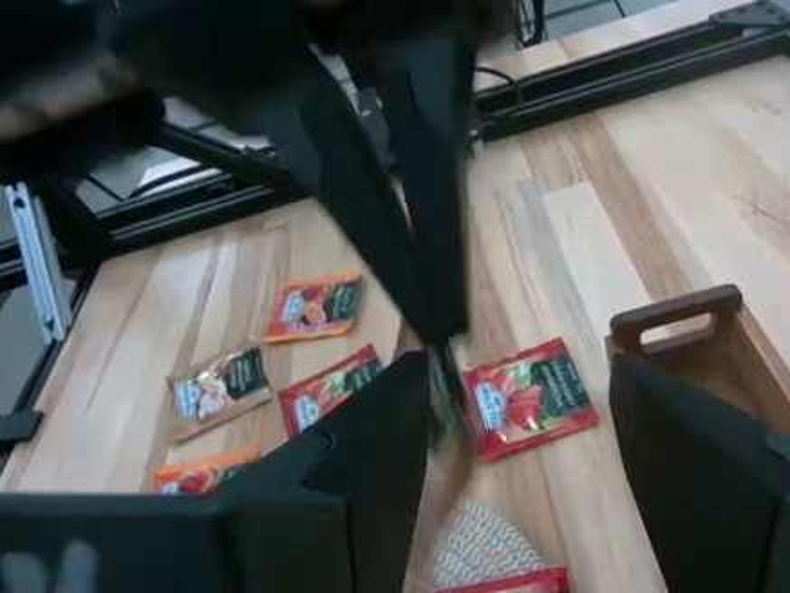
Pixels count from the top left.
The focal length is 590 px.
### Would the red strawberry sachet @ (532, 409) go between two walls 5 cm apart? Answer yes or no.
No.

